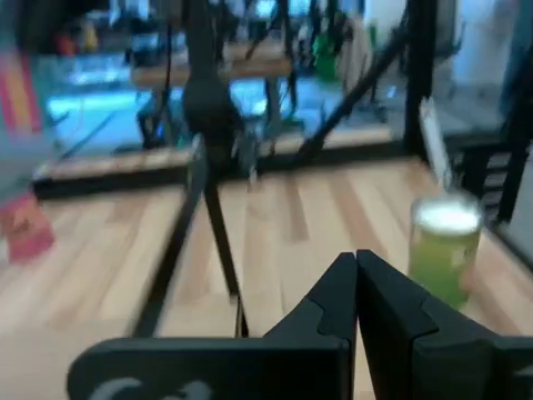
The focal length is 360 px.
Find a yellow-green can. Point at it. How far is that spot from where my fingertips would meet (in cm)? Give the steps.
Where the fingertips would meet: pixel (353, 266), depth ≈ 11.0 cm
Yellow-green can: pixel (448, 215), depth ≈ 34.5 cm
Ahead = object depth - fingertip depth = 34.5 - 11.0 = 23.5 cm
Right of the fingertips ≈ 11.3 cm
Down from the fingertips ≈ -0.8 cm
Distance = √(ahead² + right² + down²) = √(23.5² + 11.3² + (-0.8)²) = 26.1 cm
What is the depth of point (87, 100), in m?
3.88
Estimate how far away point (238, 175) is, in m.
0.65
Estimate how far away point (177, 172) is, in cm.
66.6
